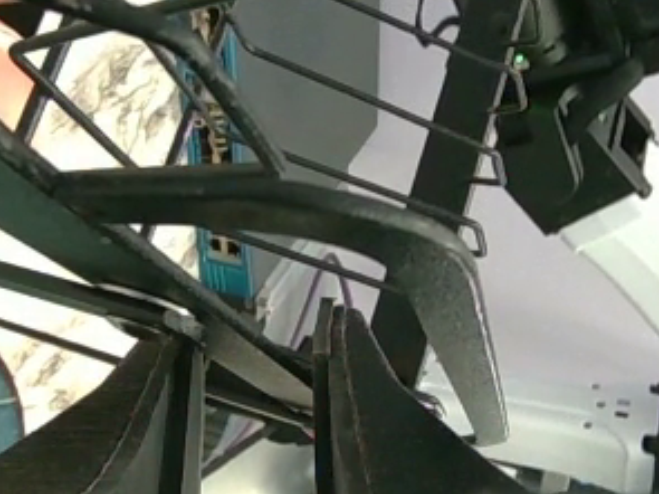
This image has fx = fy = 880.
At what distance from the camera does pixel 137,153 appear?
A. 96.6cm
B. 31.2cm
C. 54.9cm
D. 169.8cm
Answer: C
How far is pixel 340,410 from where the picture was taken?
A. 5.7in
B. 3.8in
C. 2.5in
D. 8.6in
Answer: B
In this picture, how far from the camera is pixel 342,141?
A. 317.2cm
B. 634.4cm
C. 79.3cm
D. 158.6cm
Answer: C
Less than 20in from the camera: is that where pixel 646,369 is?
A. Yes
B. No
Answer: B
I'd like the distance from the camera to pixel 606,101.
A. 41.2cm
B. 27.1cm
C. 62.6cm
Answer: A
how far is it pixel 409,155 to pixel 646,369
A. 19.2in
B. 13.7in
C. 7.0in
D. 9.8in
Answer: B
